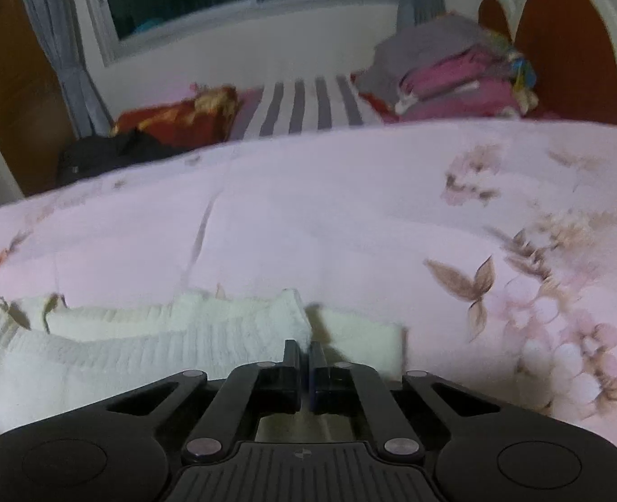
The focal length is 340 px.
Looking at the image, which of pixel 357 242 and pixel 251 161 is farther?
pixel 251 161

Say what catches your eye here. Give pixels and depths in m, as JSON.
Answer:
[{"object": "white ribbed knit garment", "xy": [123, 353], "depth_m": 0.164}, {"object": "bed", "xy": [348, 209], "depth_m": 0.256}]

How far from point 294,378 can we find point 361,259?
0.427 ft

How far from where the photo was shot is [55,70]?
1.250 metres

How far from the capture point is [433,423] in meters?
0.065

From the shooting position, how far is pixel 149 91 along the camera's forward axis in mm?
1537

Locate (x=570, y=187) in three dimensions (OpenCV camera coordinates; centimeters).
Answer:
(24.6, -6.3, 24.1)

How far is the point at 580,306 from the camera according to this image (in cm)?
16.0

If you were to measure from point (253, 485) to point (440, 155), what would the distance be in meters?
0.315

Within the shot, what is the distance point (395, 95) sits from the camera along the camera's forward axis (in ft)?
3.552

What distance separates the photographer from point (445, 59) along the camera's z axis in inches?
37.12

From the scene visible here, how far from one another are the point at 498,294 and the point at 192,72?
1.786m

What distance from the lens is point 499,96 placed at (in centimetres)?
89.1

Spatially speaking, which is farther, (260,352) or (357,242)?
(357,242)

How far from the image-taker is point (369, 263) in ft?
0.705

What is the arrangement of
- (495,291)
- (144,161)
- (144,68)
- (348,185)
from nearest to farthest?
1. (495,291)
2. (348,185)
3. (144,161)
4. (144,68)

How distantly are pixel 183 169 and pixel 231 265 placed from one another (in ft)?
0.602

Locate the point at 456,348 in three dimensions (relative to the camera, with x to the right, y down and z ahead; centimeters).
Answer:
(8.0, 5.2, 16.4)
